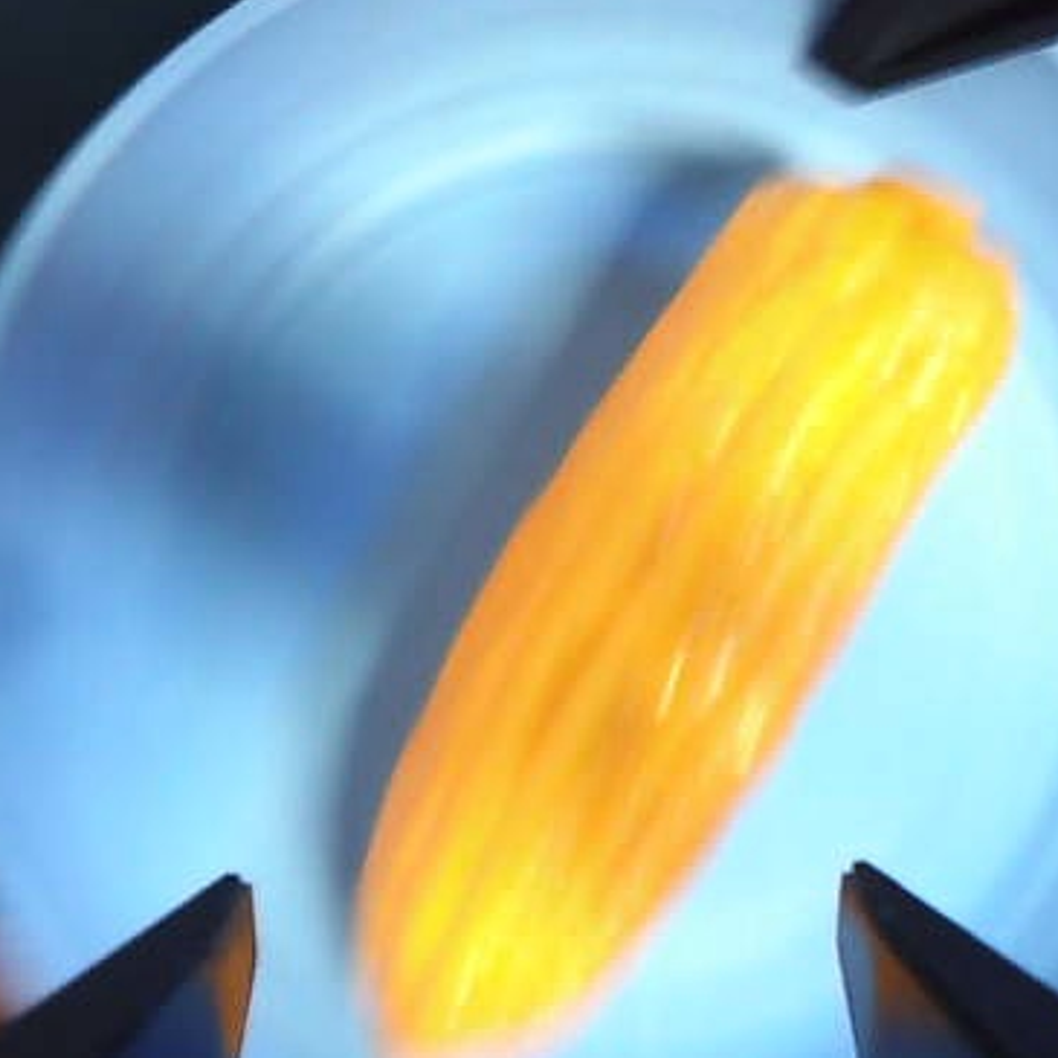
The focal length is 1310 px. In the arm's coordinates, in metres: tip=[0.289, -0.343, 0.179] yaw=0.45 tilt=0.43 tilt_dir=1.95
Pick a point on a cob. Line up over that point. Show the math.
Cob: pixel (694, 618)
Spot straight below the gripper: (544, 824)
Offset right in the picture ≈ 0.022 m
Offset up in the picture ≈ 0.030 m
Picture right, in the arm's axes = (cos(yaw), sin(yaw)) = (cos(0.45), sin(0.45)) = (0.900, 0.435)
Picture up, in the arm's axes = (-sin(yaw), cos(yaw)) = (-0.435, 0.900)
Move = offset right × picture right + offset up × picture up = 0.022 × (0.900, 0.435) + 0.030 × (-0.435, 0.900) = (0.007, 0.037) m
Target = tip + move = (0.289, -0.343) + (0.007, 0.037) = (0.296, -0.306) m
Length of the move = √(0.007² + 0.037²) = 0.038 m
Lined up before moving (within 0.02 m)? 0.038 ≥ 0.02, so no
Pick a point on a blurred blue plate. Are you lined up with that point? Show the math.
Blurred blue plate: pixel (181, 471)
Spot straight below the gripper: (544, 824)
Offset right in the picture ≈ -0.062 m
Offset up in the picture ≈ 0.059 m
Picture right, in the arm's axes = (cos(yaw), sin(yaw)) = (cos(0.45), sin(0.45)) = (0.900, 0.435)
Picture up, in the arm's axes = (-sin(yaw), cos(yaw)) = (-0.435, 0.900)
Move = offset right × picture right + offset up × picture up = -0.062 × (0.900, 0.435) + 0.059 × (-0.435, 0.900) = (-0.081, 0.026) m
Target = tip + move = (0.289, -0.343) + (-0.081, 0.026) = (0.208, -0.317) m
Length of the move = √((-0.081)² + 0.026²) = 0.085 m
Lined up (within 0.02 m)? 0.085 ≥ 0.02, so no
